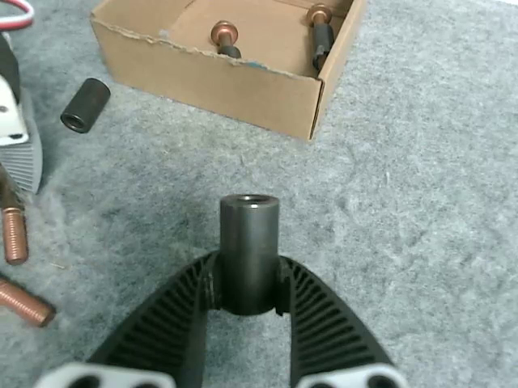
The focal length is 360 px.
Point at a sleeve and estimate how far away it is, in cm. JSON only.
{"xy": [250, 234], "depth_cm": 11.2}
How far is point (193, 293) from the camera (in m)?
0.101
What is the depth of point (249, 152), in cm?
23.2
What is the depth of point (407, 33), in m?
0.312
